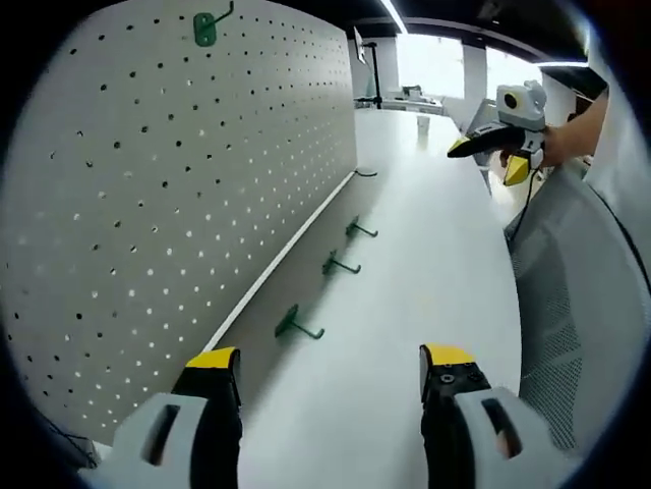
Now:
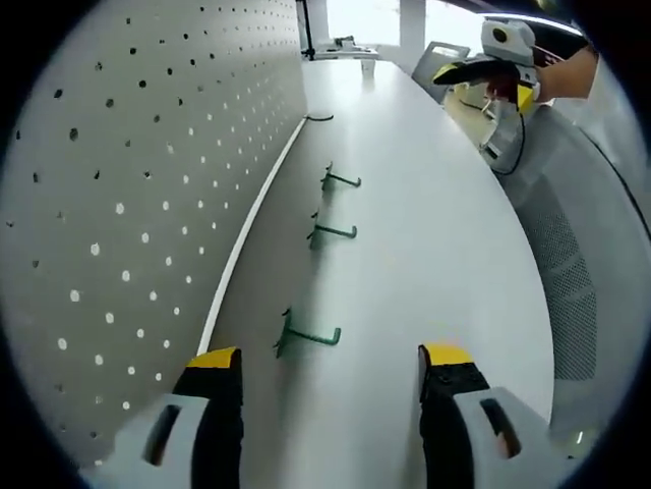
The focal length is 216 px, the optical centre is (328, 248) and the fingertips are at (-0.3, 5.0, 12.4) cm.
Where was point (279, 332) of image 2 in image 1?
[284, 321]
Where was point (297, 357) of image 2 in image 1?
[289, 340]
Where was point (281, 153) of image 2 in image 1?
[323, 202]
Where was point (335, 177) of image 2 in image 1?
[358, 227]
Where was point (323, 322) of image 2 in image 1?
[315, 322]
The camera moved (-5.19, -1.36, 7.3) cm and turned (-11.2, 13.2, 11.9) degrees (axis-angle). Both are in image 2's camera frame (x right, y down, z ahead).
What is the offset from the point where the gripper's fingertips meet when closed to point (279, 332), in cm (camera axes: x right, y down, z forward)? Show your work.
In image 1: (284, 321)
Lens distortion: small
Without the rotation = (284, 321) rotated by (11.2, -13.2, -11.9) degrees = (245, 292)
Disparity in y = 292 - 332 = -40 px
Pixels from centre = 292 - 248 = 44 px
Depth = (focal length × move down - pixels from centre × move ahead) / disparity = (216 × (-1.36) - 44 × 7.3) / (-40) = (-293.76 - 321.2) / (-40) = -614.96 / (-40) = 15.4 cm
Right of the camera ≈ -3.7 cm
Down from the camera ≈ 6.4 cm
From the fingertips = (right, down, depth) - fingertips = (-3.7, 6.4, 15.4) - (-0.3, 5.0, 12.4) = (-3.4, 1.4, 3.0) cm
Would the fingertips close on that exact spot? no
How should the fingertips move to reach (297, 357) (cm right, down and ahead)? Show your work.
In image 1: (289, 340)
Lens distortion: small
Without the rotation = (289, 340) rotated by (11.2, -13.2, -11.9) degrees = (255, 308)
Disparity in y = 308 - 357 = -49 px
Pixels from centre = 308 - 248 = 60 px
Depth = (focal length × move down - pixels from centre × move ahead) / disparity = (216 × (-1.36) - 60 × 7.3) / (-49) = (-293.76 - 438) / (-49) = -731.76 / (-49) = 14.9 cm
Right of the camera ≈ -2.3 cm
Down from the camera ≈ 8.2 cm
From the fingertips = (right, down, depth) - fingertips = (-2.3, 8.2, 14.9) - (-0.3, 5.0, 12.4) = (-2.0, 3.2, 2.5) cm
Would the fingertips close on that exact spot? no
